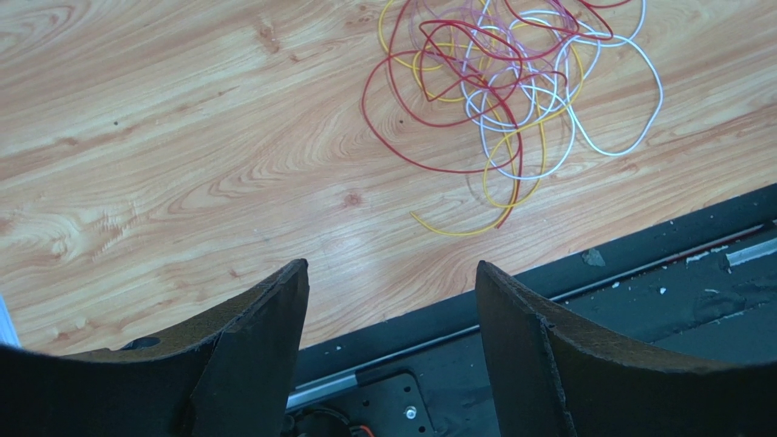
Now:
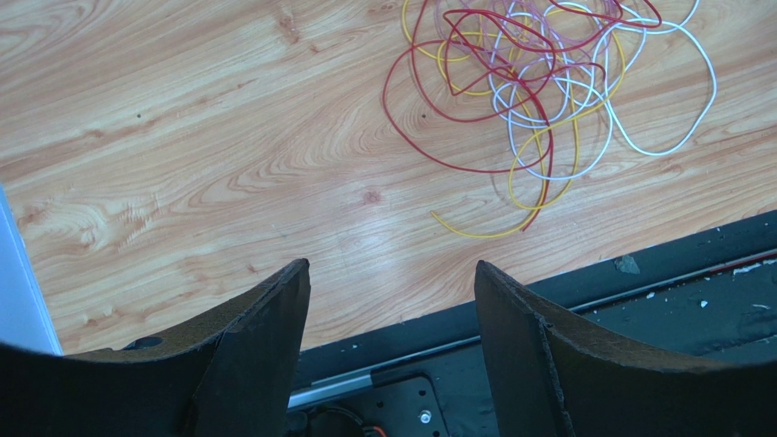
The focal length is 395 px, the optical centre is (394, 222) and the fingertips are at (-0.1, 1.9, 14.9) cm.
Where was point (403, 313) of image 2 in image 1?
[386, 312]
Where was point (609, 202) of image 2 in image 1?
[574, 199]
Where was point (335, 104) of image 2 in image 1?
[316, 111]
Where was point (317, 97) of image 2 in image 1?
[297, 104]
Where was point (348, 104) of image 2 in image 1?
[328, 111]
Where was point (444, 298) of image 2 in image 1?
[425, 296]
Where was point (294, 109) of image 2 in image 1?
[275, 116]
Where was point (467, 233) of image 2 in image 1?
[446, 231]
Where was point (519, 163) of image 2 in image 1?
[492, 164]
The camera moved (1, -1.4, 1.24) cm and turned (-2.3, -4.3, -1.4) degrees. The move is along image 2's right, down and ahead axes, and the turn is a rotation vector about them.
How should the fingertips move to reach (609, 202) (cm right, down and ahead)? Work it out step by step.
In image 1: (574, 199)
Lens distortion: small
With the camera's turn undone = (574, 199) rotated by (2.3, 4.3, 1.4) degrees = (612, 187)
Shift in y = 187 - 202 = -15 px
Pixels from centre = 187 - 222 = -35 px
Depth = (focal length × move down - pixels from centre × move ahead) / shift = (395 × (-1.4) - (-35) × 1.24) / (-15) = (-553 - (-43.4)) / (-15) = -509.6 / (-15) = 34.0 cm
Right of the camera ≈ 18.7 cm
Down from the camera ≈ -1.7 cm
Offset = (right, down, depth) - fingertips = (18.7, -1.7, 34.0) - (-0.1, 1.9, 14.9) = (18.8, -3.6, 19.1) cm
Between the fingers? no
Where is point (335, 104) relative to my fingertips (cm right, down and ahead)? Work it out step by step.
In image 1: (316, 111)
Lens distortion: small, but the shift is too small to rely on once the turn is undone
Estimated depth ≈ 35.2 cm
Right of the camera = (x - centre x) × depth / focal length = (335 - 394) × 35.2 / 395 = -5.3 cm
Down from the camera = (y - centre y) × depth / focal length = (104 - 222) × 35.2 / 395 = -10.5 cm
Offset = (right, down, depth) - fingertips = (-5.3, -10.5, 35.2) - (-0.1, 1.9, 14.9) = (-5.2, -12.4, 20.3) cm
Between the fingers? no
